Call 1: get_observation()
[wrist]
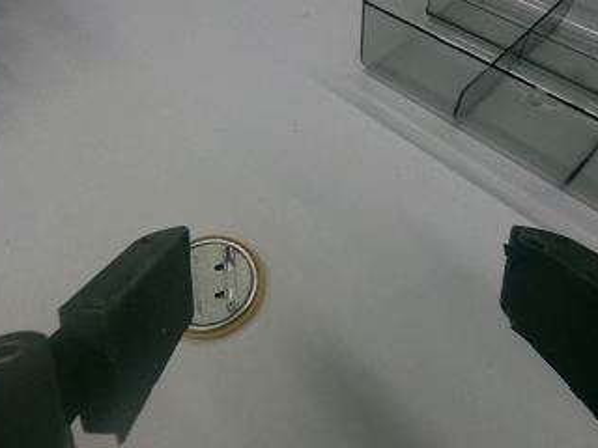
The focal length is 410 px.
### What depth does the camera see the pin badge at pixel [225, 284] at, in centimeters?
16.6 centimetres

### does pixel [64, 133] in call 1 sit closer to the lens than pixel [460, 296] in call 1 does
no

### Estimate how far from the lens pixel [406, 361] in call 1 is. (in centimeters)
14.9 centimetres

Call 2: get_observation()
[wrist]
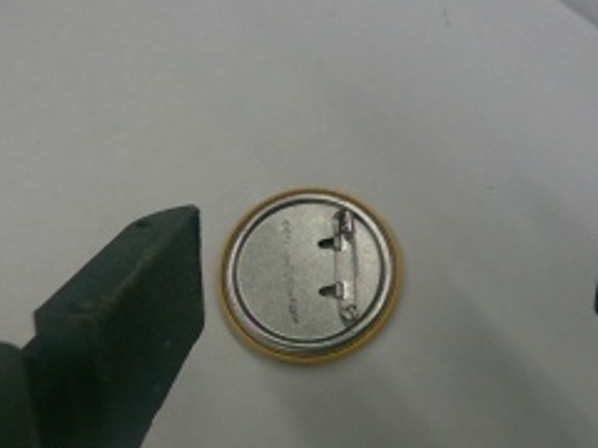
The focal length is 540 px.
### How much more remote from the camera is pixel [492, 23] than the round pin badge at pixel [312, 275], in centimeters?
2.8 centimetres

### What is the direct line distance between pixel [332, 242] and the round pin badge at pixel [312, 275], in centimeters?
1.0 centimetres

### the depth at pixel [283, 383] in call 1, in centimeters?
14.8 centimetres

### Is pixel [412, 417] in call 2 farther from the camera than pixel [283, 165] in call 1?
no

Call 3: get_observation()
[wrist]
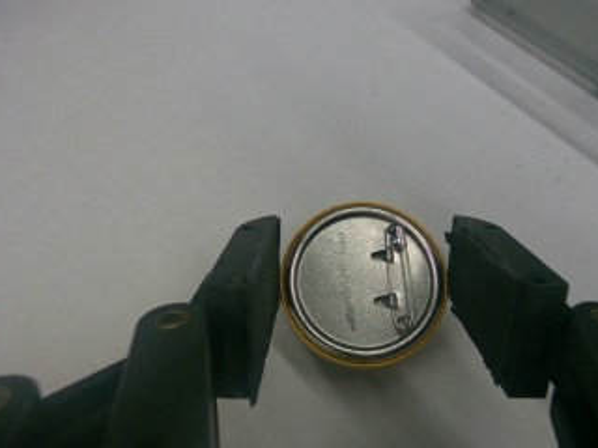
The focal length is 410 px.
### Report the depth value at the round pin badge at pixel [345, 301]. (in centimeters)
9.3 centimetres

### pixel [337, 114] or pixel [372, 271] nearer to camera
pixel [372, 271]

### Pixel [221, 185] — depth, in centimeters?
14.0 centimetres

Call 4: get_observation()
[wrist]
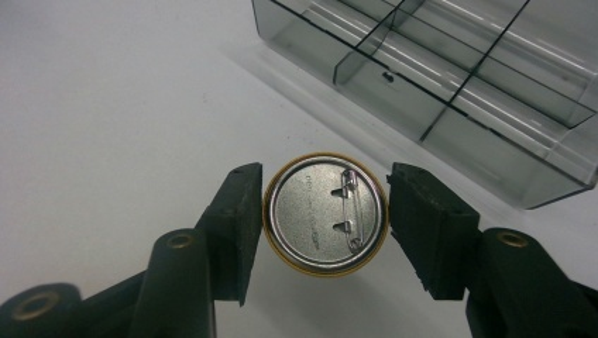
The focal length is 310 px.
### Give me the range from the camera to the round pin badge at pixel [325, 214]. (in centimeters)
9.5 centimetres

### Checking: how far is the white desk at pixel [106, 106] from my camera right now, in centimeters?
18.5 centimetres

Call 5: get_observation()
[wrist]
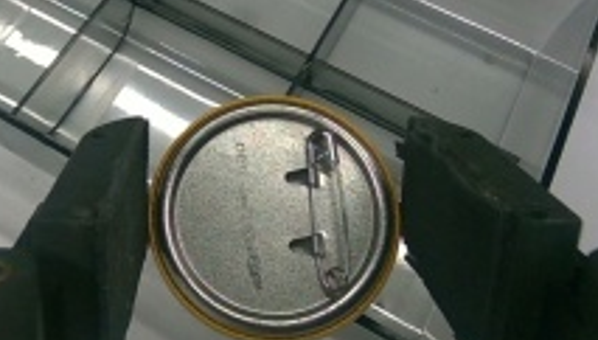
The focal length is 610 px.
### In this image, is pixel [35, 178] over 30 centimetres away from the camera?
no

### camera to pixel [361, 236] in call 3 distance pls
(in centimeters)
9.7 centimetres

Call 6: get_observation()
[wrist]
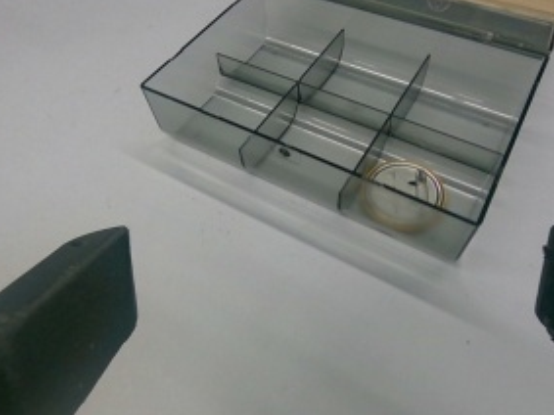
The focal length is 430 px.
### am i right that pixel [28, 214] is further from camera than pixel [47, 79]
no

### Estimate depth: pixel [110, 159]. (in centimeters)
26.3 centimetres

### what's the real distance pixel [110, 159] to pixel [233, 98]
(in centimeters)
8.7 centimetres

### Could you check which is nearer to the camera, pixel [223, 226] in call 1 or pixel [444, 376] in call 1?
pixel [444, 376] in call 1

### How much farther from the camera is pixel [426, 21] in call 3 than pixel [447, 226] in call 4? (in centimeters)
9.3 centimetres

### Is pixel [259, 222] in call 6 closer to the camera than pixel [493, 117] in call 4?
no

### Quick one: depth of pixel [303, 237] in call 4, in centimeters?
9.4 centimetres

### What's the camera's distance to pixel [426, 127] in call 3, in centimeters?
14.2 centimetres

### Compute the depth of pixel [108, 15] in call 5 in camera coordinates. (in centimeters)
17.3 centimetres

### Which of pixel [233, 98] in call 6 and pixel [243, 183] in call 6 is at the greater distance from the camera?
pixel [233, 98] in call 6

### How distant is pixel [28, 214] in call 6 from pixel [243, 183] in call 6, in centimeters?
12.1 centimetres

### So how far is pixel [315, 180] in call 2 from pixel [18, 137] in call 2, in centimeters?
8.6 centimetres

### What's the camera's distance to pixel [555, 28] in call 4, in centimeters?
20.1 centimetres

